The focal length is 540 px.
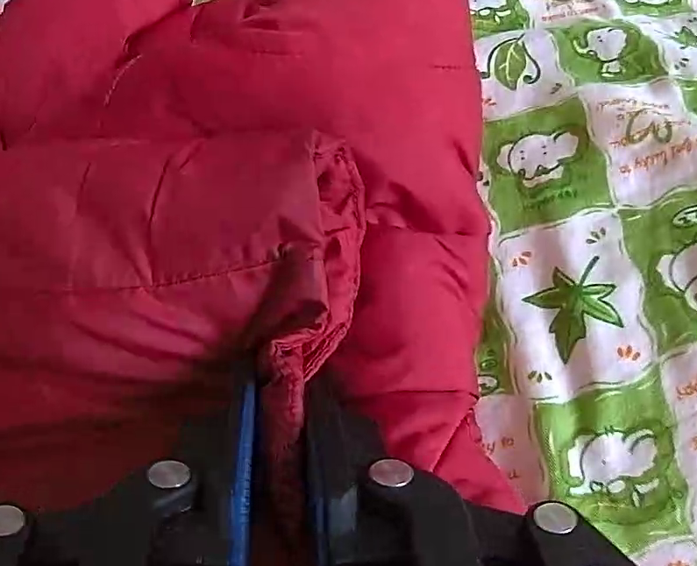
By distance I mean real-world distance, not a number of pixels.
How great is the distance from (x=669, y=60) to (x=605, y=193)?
0.064 m

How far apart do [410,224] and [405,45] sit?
4.7cm

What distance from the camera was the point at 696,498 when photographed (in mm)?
99

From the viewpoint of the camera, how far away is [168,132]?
0.407ft

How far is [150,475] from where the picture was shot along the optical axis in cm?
7.6

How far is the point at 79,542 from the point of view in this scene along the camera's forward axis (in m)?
0.063

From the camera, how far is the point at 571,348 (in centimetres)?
12.9

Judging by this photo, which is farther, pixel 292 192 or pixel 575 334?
pixel 575 334

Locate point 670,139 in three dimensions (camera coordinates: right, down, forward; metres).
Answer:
(0.100, -0.040, 0.139)

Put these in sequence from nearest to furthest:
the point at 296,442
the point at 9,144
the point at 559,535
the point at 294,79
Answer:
1. the point at 559,535
2. the point at 296,442
3. the point at 294,79
4. the point at 9,144

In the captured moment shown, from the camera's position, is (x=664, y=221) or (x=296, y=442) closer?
(x=296, y=442)

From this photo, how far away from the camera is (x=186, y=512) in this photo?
73mm

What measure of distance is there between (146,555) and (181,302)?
2.21 inches

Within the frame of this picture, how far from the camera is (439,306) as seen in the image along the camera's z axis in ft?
0.389

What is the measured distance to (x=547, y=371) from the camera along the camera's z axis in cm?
12.9

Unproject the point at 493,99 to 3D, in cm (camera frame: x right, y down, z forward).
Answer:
(5.0, -6.0, 17.1)

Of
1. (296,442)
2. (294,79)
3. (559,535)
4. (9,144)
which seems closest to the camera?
(559,535)

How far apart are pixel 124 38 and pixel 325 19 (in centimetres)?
10.0

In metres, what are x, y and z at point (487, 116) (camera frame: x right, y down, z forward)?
(0.047, -0.054, 0.169)

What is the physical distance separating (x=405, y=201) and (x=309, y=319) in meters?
0.037

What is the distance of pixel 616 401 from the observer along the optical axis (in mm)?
119

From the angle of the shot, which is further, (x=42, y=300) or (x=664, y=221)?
(x=664, y=221)

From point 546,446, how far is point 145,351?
95 millimetres
